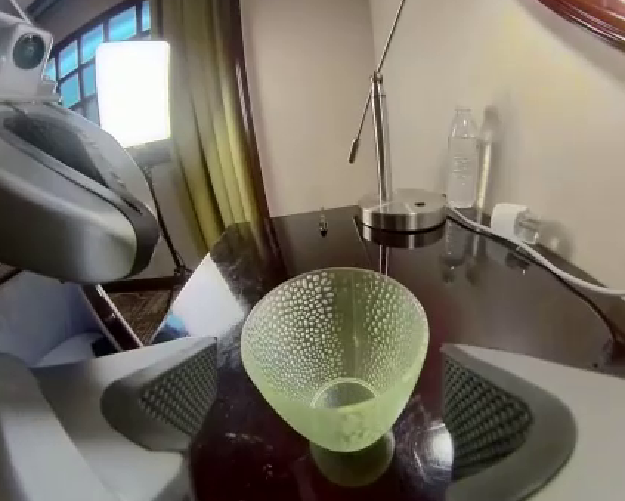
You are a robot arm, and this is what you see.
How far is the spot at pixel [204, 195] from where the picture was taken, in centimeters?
~111.7 centimeters

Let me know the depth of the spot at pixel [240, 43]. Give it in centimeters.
~70.8 centimeters

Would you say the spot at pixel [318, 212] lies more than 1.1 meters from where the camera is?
no

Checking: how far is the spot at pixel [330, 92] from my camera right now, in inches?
~32.9 inches

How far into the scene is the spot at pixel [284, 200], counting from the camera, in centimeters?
~106.3 centimeters

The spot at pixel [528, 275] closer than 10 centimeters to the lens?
no

